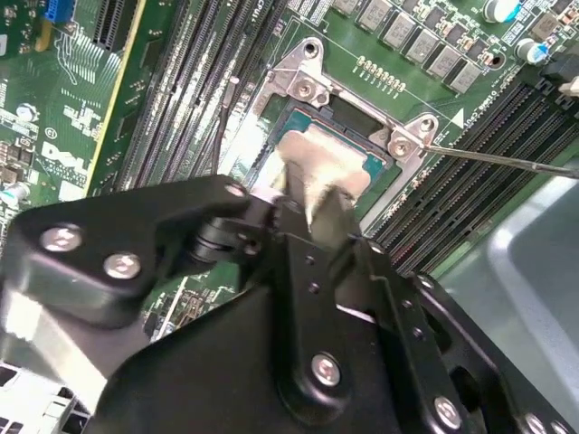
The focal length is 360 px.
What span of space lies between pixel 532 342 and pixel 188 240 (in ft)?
0.44

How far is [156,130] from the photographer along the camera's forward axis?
154 mm

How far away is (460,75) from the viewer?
0.434ft

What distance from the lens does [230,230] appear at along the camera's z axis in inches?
4.02

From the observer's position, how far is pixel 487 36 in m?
0.13

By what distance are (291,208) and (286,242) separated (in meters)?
0.03

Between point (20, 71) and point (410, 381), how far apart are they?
0.18 meters

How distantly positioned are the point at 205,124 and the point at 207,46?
3.1cm

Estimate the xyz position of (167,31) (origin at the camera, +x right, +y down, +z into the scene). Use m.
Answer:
(-0.044, -0.067, 0.130)

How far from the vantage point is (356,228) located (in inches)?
5.39

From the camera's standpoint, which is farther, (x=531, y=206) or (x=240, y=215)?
(x=531, y=206)

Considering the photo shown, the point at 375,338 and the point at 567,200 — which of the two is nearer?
the point at 375,338

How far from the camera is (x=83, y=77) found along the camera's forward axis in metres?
0.15

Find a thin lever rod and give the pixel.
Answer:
(498, 158)

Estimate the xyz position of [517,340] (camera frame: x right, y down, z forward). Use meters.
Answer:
(0.092, 0.050, 0.141)

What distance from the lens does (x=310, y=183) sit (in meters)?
0.16

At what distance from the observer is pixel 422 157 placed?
0.507 ft

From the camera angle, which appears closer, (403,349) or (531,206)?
(403,349)
